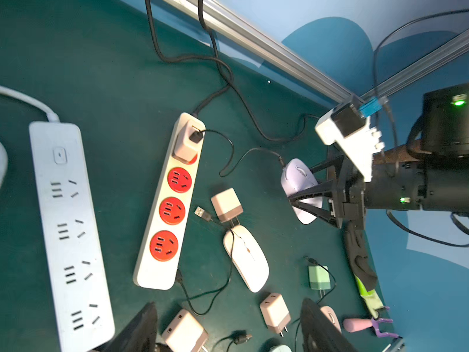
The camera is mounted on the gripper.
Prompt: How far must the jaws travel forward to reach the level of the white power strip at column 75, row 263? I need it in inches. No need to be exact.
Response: ~3 in

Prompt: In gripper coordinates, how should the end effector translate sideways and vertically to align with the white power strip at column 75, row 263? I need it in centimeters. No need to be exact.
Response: left by 16 cm / down by 6 cm

